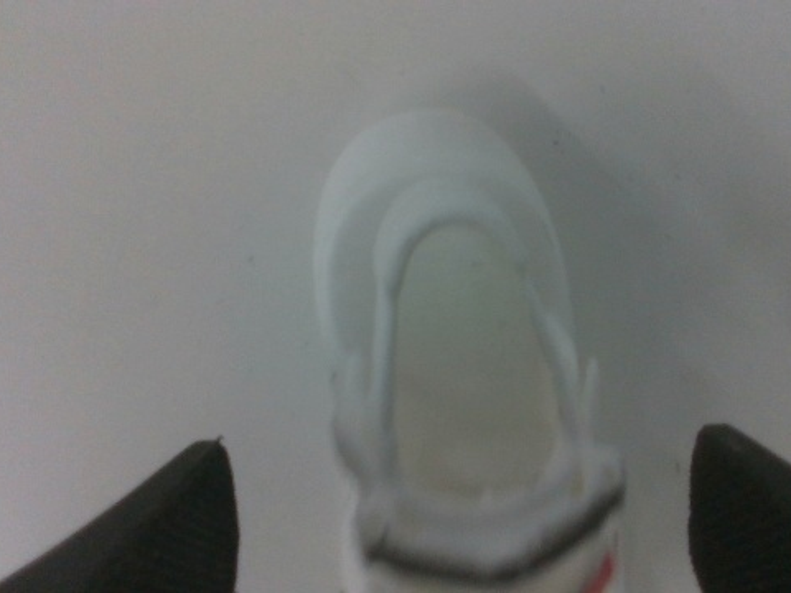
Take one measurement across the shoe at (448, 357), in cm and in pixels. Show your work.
Actual span ≈ 5.5 cm
Endpoints: (333, 369), (574, 345)
Span in pixels = √((574 - 333)² + (369 - 345)²) = 242 px
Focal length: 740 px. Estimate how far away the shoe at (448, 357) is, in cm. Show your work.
Depth = focal length · actual span / span in pixels = 740 · 5.5 / 242 = 16.8 cm
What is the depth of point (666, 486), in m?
0.18
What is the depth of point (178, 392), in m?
0.17
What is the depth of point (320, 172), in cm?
16.0
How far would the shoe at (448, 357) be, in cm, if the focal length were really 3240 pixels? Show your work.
Depth = focal length · actual span / span in pixels = 3240 · 5.5 / 242 = 73.6 cm
